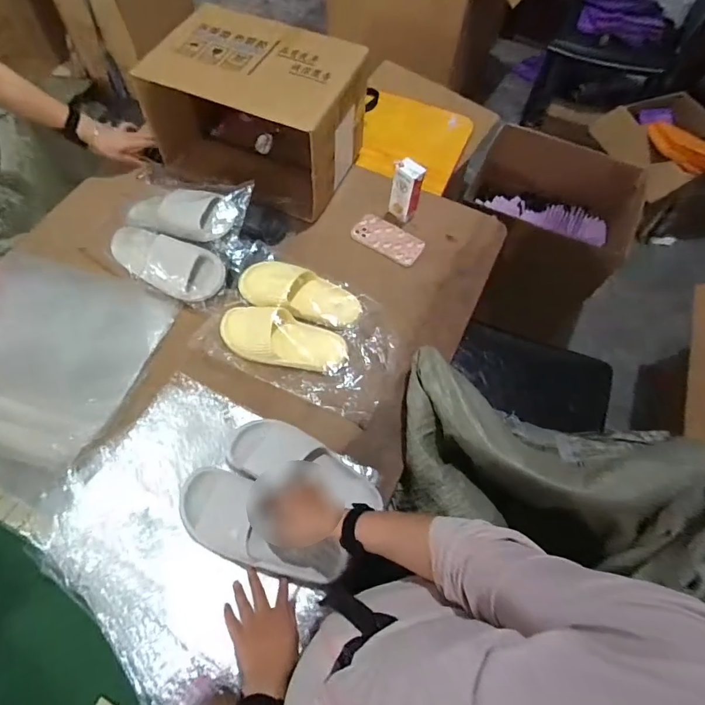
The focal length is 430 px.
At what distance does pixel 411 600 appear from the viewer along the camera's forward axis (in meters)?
0.455

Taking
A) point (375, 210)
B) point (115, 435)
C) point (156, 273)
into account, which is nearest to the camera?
point (115, 435)

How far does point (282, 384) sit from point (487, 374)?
54.8 centimetres

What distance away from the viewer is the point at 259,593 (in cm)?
63.0

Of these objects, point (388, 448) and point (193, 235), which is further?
point (193, 235)

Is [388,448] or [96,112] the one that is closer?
[388,448]

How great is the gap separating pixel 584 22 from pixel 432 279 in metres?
1.219

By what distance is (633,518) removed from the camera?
75.8cm

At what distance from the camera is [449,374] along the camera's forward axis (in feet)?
2.443

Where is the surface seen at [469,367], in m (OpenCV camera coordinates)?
(0.295, 0.039, 1.081)

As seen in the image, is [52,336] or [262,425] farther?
[52,336]

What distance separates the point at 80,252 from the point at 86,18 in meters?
1.298

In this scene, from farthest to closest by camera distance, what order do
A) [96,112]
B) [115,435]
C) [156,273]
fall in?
[96,112], [156,273], [115,435]

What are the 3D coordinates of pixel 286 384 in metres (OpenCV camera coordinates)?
(-0.122, 0.059, 0.786)

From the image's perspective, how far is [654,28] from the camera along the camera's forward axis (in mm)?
1436

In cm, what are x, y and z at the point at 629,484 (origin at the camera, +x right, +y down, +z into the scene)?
(47.7, 22.7, 73.4)

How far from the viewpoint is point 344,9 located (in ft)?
5.700

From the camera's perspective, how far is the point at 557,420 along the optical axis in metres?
1.058

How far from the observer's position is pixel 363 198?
97.1 cm

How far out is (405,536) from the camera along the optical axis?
0.511 metres

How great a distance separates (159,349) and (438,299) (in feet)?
1.890

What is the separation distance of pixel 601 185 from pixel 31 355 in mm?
1544

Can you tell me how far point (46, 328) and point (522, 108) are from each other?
1.870m
